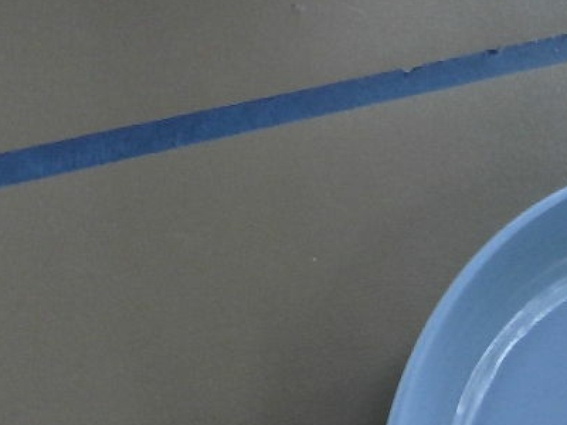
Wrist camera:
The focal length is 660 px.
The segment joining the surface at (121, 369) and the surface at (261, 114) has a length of 83mm.
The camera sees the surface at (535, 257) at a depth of 179mm.
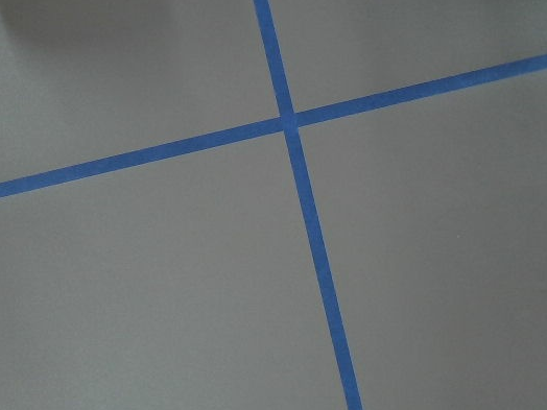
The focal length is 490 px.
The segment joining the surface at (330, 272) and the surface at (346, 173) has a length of 69mm.
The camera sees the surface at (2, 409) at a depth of 339mm.
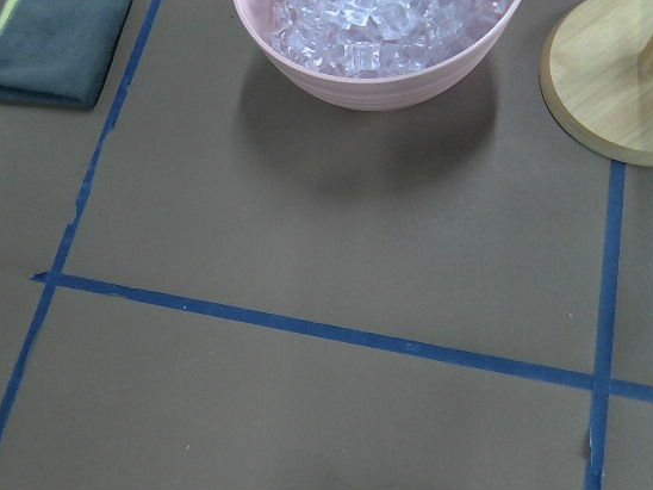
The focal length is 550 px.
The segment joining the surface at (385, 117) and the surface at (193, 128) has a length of 157mm.
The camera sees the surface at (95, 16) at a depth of 488mm.
